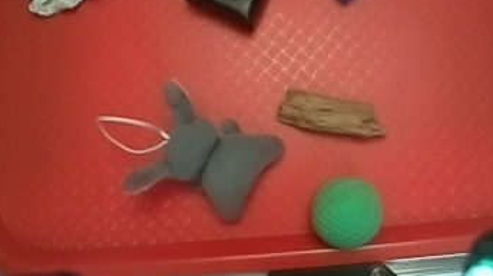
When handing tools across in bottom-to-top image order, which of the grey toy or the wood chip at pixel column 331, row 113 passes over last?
the wood chip
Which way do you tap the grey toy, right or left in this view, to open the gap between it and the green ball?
left
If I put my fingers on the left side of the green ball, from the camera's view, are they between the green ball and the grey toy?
yes
